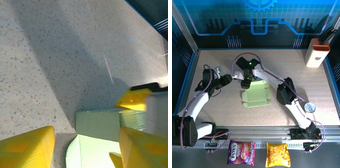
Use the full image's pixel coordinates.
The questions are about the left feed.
> Distance from the jaw tips to the box at x=97, y=126 along the approach axis (inches)?
3.6 inches.
> Should you shift left or right to be lined up with the box at x=97, y=126?
Right.
